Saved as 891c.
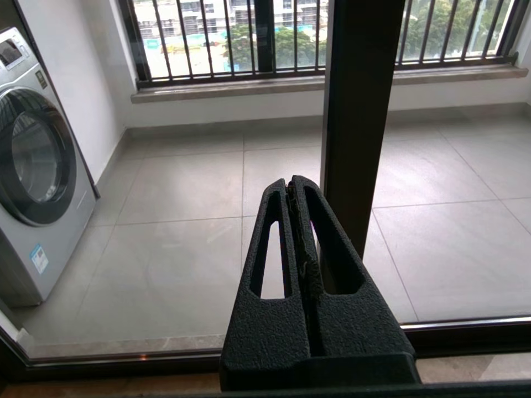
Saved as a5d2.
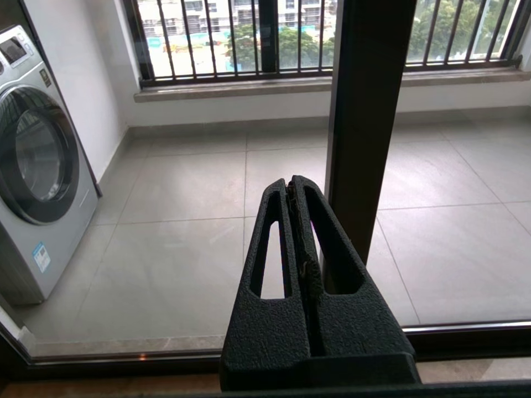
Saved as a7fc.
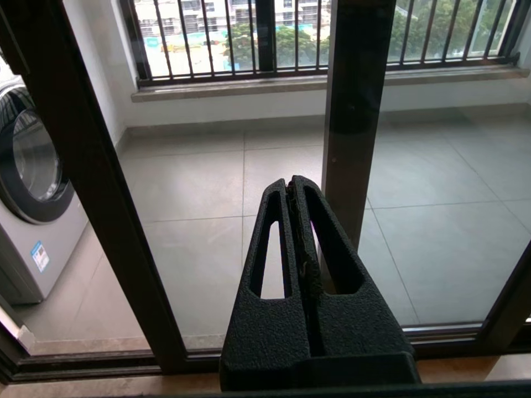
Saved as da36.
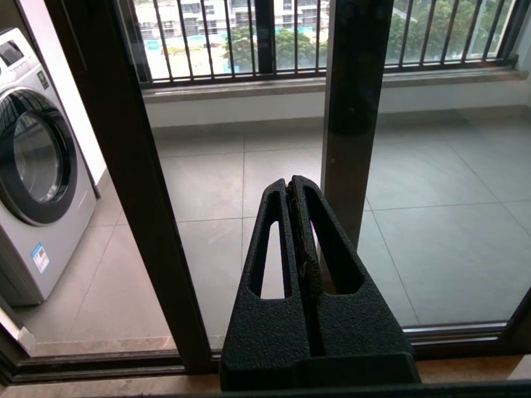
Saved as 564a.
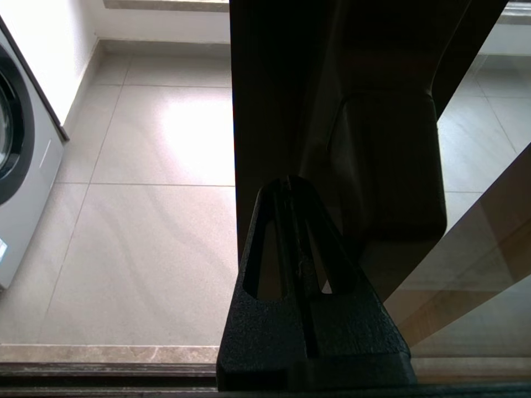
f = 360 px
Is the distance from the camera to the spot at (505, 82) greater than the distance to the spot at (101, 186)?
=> yes
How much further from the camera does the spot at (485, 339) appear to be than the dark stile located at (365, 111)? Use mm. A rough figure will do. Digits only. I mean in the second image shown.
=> 554
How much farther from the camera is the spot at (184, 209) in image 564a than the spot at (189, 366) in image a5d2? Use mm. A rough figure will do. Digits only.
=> 215
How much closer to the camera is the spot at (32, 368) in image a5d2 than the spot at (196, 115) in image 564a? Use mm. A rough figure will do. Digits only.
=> 422
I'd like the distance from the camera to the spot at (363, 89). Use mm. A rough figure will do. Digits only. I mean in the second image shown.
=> 498
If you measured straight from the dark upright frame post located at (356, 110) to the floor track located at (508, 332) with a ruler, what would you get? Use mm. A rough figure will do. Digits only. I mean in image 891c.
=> 961
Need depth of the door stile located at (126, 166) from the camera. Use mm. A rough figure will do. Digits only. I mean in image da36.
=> 617
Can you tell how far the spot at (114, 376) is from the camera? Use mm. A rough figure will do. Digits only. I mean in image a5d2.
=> 1136
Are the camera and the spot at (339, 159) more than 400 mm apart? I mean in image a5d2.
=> yes
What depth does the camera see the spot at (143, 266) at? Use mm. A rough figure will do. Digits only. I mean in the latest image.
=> 1205
